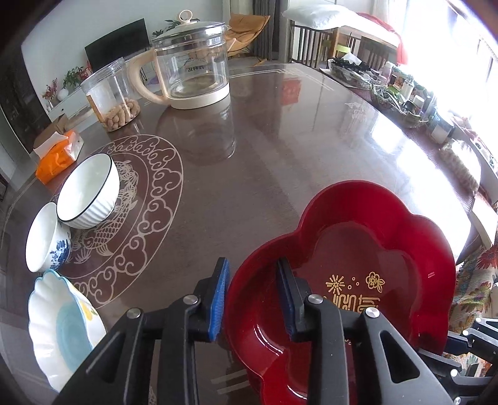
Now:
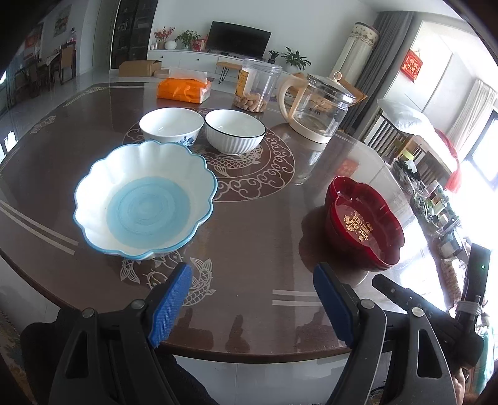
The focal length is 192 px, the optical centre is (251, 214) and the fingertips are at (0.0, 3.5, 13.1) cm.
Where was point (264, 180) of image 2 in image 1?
[146, 229]
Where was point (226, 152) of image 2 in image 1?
[99, 220]
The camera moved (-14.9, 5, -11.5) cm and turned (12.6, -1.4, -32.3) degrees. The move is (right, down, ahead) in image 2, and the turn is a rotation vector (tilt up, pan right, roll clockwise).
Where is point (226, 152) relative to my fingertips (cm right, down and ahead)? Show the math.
Match in image 1: (99, 220)
Lens distortion: too large to triangulate
Estimated depth: about 31.9 cm
Right of the camera: about -4.4 cm
Down from the camera: about -10.7 cm
Offset = (right, down, depth) - fingertips = (-4.4, -10.7, 31.9) - (0.0, 3.5, 13.1) = (-4.4, -14.2, 18.8) cm
Would closing now pinch that exact spot? no
